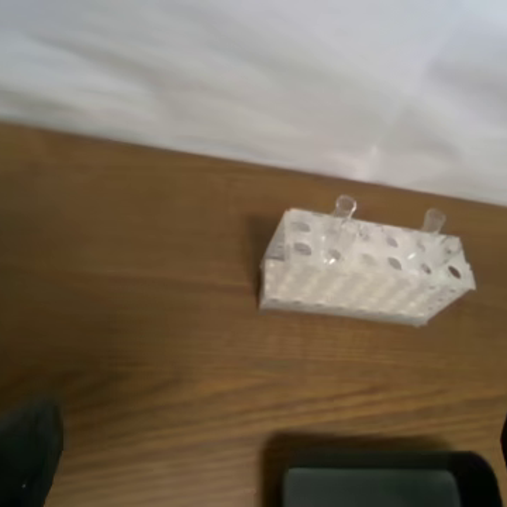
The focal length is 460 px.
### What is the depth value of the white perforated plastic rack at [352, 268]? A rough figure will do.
~39 centimetres.

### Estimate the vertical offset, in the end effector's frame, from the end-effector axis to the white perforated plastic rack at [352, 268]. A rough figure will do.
11 centimetres down.

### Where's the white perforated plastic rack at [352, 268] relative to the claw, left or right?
Right.

